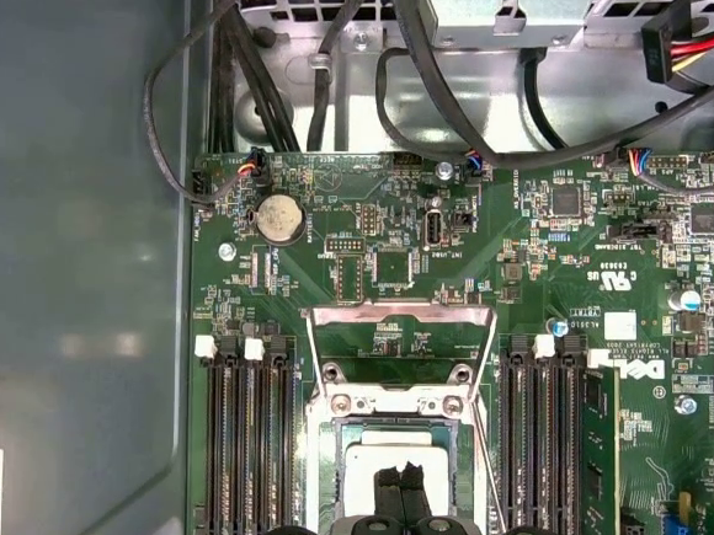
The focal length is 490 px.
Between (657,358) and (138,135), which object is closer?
(138,135)

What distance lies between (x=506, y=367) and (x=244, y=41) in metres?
0.186

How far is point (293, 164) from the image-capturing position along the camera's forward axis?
0.708 feet

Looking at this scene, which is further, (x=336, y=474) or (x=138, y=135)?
(x=336, y=474)

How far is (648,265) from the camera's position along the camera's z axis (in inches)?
8.06

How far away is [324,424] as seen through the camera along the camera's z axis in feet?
0.671

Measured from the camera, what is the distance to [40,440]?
0.406 feet

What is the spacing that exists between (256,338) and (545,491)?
0.442ft

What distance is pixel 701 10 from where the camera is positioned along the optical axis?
0.212 meters

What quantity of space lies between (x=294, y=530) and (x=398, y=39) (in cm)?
21.2

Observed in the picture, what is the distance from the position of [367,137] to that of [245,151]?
5.9 cm

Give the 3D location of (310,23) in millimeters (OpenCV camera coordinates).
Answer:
(-21, -113, 228)

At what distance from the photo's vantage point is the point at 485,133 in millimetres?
226

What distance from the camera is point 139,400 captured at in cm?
17.6

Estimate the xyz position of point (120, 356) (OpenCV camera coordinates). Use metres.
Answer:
(-0.080, 0.030, 0.163)

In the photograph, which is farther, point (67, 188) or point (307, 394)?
point (307, 394)

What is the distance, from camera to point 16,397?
116mm

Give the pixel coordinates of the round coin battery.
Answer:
(277,217)

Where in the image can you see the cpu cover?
[399, 310]
